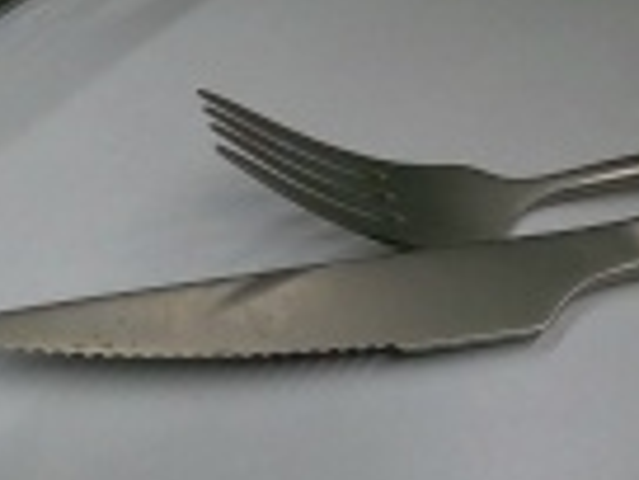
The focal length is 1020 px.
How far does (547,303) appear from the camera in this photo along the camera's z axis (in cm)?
16.7

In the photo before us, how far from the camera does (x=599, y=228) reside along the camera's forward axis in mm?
180

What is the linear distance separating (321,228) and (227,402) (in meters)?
0.042

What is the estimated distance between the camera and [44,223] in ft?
0.600

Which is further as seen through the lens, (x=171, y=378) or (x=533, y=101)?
(x=533, y=101)

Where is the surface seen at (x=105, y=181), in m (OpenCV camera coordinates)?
(-0.039, -0.011, 0.192)

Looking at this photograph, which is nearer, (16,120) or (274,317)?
(274,317)

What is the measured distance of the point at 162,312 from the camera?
0.161 meters

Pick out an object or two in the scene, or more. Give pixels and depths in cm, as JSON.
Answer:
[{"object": "knife", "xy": [490, 280], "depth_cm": 17.1}]

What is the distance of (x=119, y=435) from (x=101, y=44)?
0.103m

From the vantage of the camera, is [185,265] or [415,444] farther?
[185,265]

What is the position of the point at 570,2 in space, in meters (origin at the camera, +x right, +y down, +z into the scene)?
(0.059, -0.055, 0.242)

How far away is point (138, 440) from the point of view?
0.149 meters

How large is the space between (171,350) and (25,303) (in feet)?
0.097

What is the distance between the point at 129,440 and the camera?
149mm

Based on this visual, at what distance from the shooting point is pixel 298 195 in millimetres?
172

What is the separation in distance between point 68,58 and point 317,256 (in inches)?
3.06

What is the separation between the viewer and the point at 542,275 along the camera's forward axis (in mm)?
172
